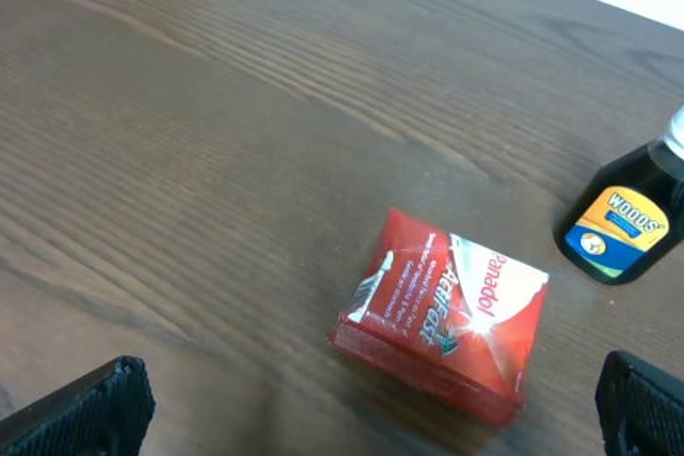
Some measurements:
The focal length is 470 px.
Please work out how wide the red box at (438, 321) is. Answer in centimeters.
About 7.8 cm
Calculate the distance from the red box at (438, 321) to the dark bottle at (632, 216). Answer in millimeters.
About 115 mm
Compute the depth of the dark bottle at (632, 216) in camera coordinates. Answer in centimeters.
About 23.4 cm
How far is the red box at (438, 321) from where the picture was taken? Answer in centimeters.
About 20.3 cm
